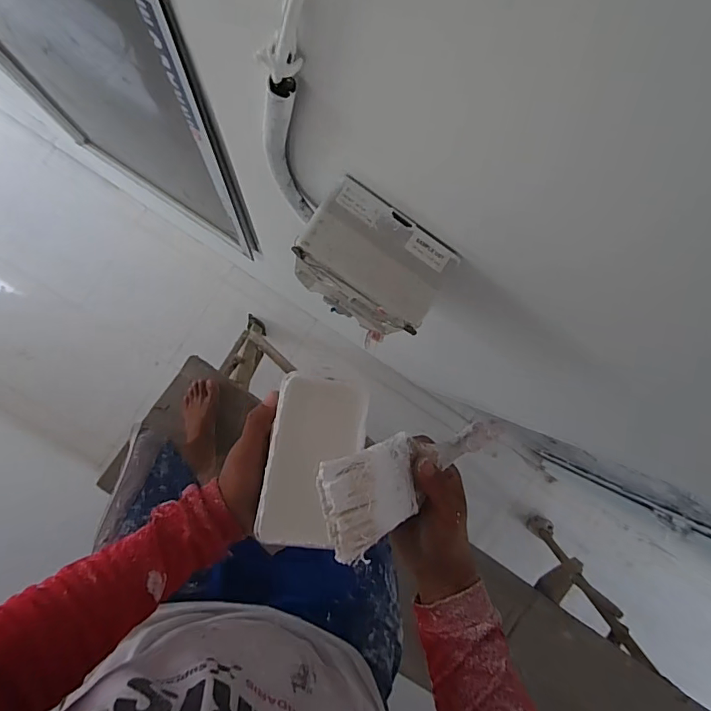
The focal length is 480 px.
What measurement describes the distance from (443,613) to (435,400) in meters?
1.682

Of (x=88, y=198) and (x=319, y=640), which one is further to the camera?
(x=88, y=198)

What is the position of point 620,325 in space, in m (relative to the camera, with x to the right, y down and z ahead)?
(0.704, -0.080, 1.264)

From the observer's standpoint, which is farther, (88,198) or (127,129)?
(88,198)

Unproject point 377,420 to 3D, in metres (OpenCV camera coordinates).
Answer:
(0.102, 0.300, 2.192)

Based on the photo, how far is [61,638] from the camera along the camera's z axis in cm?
35.1

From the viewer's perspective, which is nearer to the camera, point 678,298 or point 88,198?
point 678,298

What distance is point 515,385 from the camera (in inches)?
65.68

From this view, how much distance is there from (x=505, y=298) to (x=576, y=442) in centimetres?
52.7

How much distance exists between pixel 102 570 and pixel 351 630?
359mm

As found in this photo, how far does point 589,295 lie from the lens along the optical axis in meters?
1.366

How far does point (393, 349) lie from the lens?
6.861ft

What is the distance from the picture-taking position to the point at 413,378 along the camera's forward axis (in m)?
2.083

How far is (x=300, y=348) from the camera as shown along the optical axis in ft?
7.891

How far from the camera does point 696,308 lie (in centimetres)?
101.8

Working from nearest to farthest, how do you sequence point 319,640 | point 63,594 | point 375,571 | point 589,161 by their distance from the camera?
point 63,594 < point 319,640 < point 375,571 < point 589,161

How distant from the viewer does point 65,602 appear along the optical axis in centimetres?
35.9

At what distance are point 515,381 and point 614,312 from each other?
0.466 meters

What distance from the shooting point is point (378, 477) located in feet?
1.237

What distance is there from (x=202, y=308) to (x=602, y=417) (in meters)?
1.767

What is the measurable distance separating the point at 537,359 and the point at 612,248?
0.435m

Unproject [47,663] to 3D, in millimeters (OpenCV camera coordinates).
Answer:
(-225, 225, 347)

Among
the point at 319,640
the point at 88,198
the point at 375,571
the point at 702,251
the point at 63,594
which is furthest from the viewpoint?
the point at 88,198
